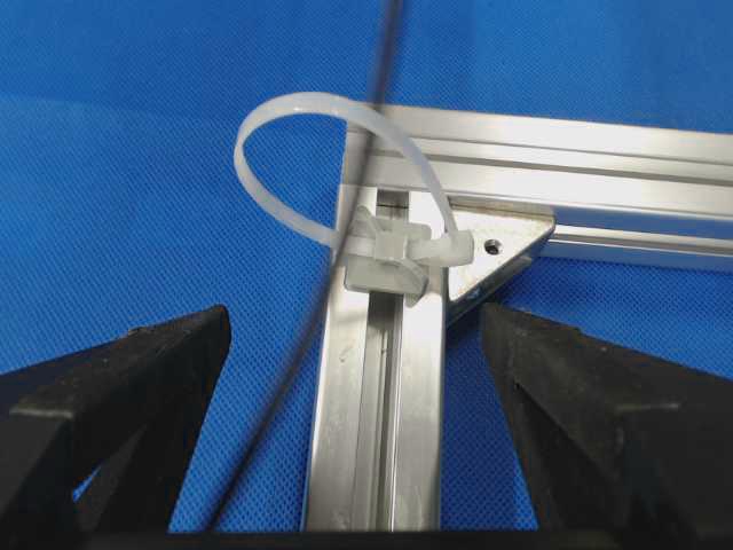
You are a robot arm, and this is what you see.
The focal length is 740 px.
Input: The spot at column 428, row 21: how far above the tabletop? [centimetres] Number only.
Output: 0
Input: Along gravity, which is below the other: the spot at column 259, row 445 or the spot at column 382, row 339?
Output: spot at column 259, row 445
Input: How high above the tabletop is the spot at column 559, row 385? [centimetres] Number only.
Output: 10
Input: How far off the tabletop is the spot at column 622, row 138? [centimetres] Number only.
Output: 3
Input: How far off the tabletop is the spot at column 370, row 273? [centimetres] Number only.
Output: 3
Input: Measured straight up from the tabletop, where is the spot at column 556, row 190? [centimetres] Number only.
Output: 3
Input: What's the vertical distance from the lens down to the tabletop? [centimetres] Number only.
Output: 19
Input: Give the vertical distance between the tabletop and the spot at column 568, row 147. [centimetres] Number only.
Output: 3
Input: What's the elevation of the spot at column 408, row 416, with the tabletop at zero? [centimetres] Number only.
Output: 3
